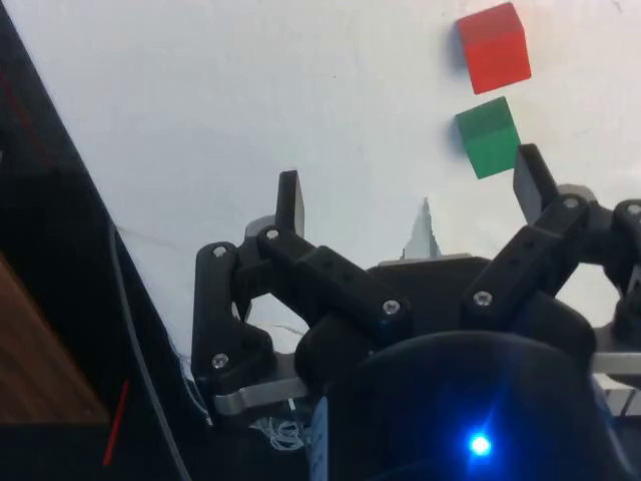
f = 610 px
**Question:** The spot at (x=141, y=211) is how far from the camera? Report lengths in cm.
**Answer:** 71.5

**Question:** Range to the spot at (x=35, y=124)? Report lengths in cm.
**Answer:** 126.5

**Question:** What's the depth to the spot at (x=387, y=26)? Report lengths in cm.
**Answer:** 54.2

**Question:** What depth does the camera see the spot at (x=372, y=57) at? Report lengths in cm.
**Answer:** 56.4

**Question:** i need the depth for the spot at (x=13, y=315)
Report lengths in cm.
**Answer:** 100.3

